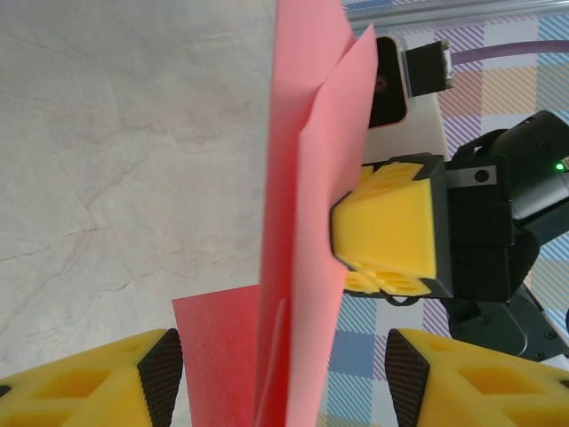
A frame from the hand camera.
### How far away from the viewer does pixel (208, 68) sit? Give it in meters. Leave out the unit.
0.371

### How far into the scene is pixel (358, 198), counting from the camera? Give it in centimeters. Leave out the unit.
11.4

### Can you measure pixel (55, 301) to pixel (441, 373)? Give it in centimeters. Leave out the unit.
22.9

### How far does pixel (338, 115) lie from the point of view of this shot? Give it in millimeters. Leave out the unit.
113

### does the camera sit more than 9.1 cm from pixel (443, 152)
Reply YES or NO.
YES

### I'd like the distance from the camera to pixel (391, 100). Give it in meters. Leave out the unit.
0.171

